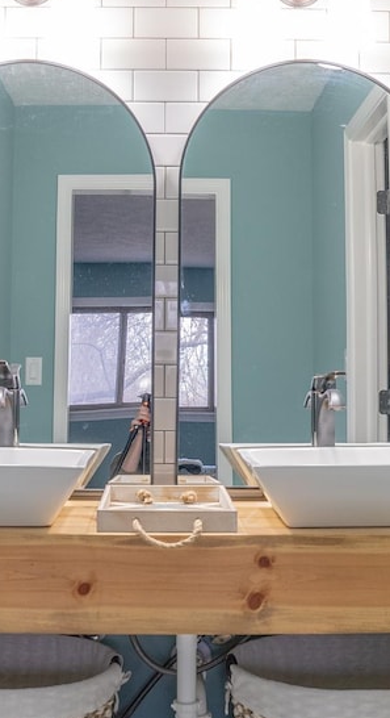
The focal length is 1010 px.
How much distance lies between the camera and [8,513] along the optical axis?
1.95 meters

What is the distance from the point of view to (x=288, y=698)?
2.05 metres

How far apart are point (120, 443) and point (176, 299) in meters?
0.39

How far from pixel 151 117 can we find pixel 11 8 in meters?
0.46

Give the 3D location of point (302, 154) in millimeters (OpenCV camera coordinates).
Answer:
(270, -513, 2532)

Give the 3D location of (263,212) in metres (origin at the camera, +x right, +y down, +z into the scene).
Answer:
(0.17, -0.37, 2.53)

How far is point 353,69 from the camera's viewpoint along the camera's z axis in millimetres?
2566

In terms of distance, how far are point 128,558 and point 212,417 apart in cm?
64

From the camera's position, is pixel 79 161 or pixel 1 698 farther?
pixel 79 161

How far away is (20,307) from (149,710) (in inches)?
41.9

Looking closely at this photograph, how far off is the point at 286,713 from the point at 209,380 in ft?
2.68

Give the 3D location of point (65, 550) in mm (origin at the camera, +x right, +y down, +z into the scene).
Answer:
(-251, 369, 1936)

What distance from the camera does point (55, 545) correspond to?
193 centimetres

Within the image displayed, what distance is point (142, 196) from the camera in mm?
2525

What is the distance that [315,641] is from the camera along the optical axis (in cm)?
243

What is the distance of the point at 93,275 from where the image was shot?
2.50 m

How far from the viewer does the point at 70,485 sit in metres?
1.96

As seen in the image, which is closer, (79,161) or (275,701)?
(275,701)

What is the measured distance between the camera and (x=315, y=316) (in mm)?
2515

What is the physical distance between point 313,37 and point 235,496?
46.3 inches
